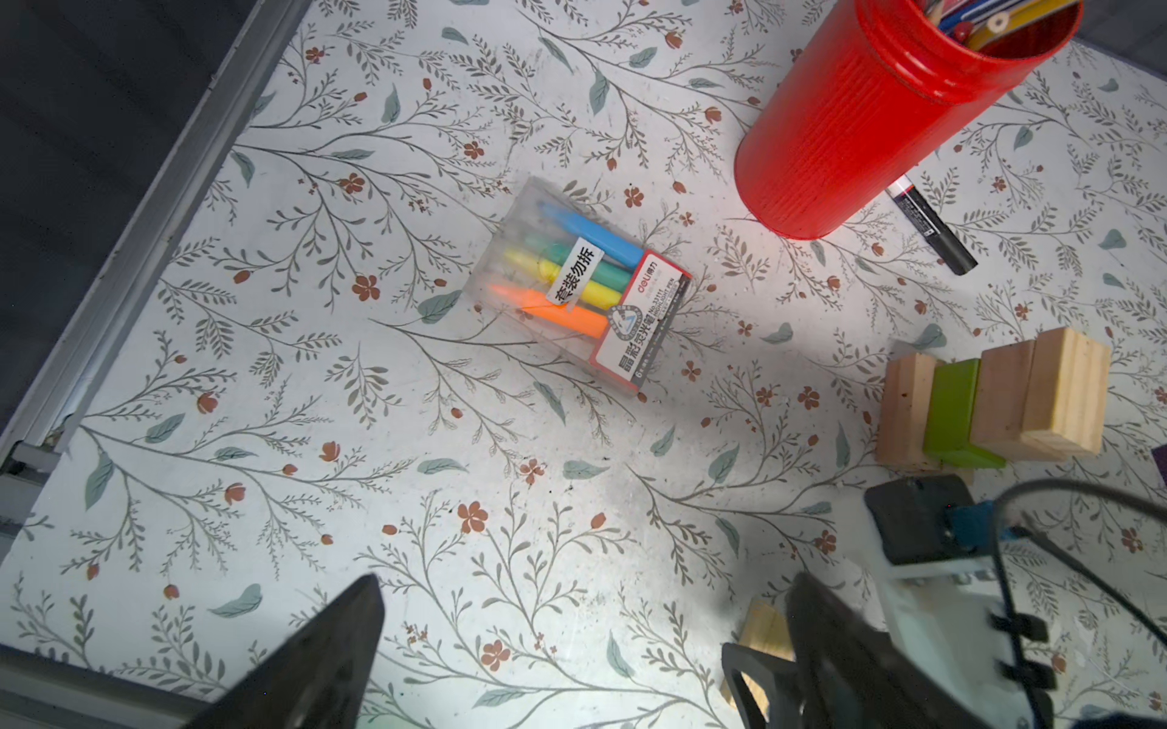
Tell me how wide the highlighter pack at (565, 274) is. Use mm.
91 mm or so.
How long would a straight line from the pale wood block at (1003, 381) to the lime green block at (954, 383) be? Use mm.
31 mm
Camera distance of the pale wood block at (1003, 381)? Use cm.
I'd estimate 24.7 cm.
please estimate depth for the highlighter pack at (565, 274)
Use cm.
28.5 cm, roughly.
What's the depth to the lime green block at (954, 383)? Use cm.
I'd say 27.7 cm.
